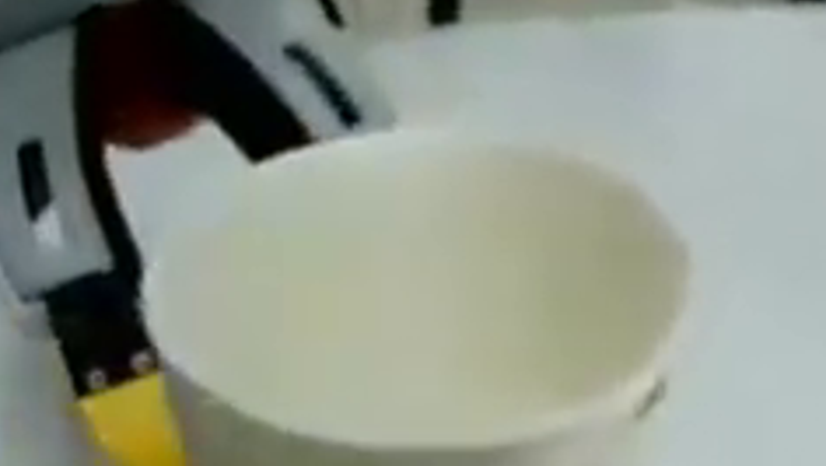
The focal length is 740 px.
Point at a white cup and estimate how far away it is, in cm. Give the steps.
Pixel: (502, 373)
Edge pixels: (148, 323), (636, 438)
Span in pixels = √((636 - 148)² + (438 - 323)²) = 501 px
Real span ≈ 5.4 cm
Distance = focal length · real span / span in pixels = 740 · 5.4 / 501 = 8.0 cm
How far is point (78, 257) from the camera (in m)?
0.136
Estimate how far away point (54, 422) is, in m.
0.219
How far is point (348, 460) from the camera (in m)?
0.067
